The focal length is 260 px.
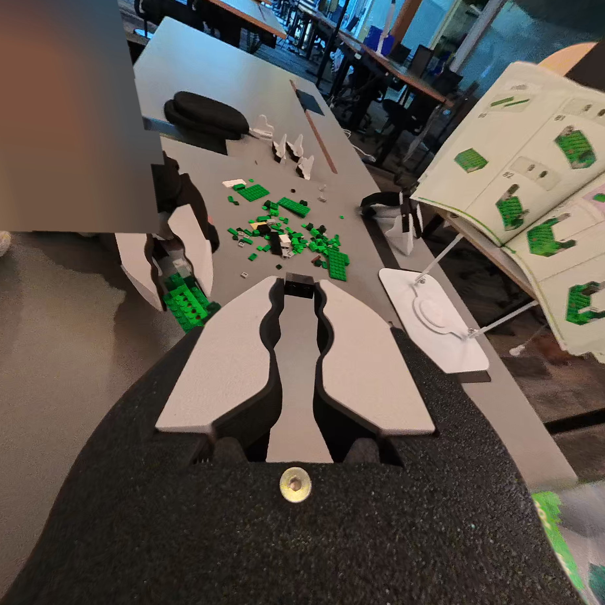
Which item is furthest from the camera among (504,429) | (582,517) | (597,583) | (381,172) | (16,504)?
(381,172)

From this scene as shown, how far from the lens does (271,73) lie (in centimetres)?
127.4

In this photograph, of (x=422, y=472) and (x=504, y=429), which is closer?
(x=422, y=472)

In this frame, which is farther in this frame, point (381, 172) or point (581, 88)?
point (381, 172)

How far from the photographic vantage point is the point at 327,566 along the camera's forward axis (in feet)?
0.133

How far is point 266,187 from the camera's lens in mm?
565

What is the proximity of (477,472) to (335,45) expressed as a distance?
19.048ft

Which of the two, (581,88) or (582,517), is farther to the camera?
(581,88)

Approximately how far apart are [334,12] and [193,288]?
23.655ft

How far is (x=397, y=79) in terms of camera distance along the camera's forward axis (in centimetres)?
273.8

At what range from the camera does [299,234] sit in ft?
1.623

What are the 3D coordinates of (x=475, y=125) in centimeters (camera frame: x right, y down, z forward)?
(24.7, -25.4, 38.3)

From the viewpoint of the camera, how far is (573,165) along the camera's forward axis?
0.313 m

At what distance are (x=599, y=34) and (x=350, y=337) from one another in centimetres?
566.0

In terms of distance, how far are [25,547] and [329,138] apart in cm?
119.4

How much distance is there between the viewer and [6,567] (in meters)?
0.166

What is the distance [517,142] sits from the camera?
0.338 m

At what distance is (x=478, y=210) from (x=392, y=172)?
352.7 cm

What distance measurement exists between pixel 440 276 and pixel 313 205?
338mm

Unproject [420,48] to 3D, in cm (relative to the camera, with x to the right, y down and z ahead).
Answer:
(155.9, -337.6, 353.4)

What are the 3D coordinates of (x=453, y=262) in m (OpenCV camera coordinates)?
(1.347, -0.356, 2.396)

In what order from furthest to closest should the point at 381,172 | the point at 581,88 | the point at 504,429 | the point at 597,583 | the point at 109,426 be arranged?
the point at 381,172
the point at 504,429
the point at 581,88
the point at 597,583
the point at 109,426

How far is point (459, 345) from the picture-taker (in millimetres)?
485
